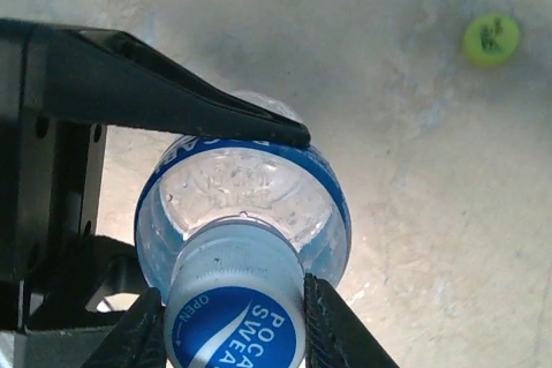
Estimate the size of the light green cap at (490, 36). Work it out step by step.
True span ~ 3.2 cm
Endpoints: (490, 13), (490, 65)
Span in pixels = 65 - 13 = 52 px
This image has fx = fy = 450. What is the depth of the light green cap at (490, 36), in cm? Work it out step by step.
Distance from the camera = focal length * true span / span in pixels = 450 * 3.2 / 52 = 27.7 cm
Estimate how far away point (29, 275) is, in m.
0.145
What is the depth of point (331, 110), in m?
0.308
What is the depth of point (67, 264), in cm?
16.4
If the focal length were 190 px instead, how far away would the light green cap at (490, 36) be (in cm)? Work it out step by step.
Distance from the camera = focal length * true span / span in pixels = 190 * 3.2 / 52 = 11.7 cm
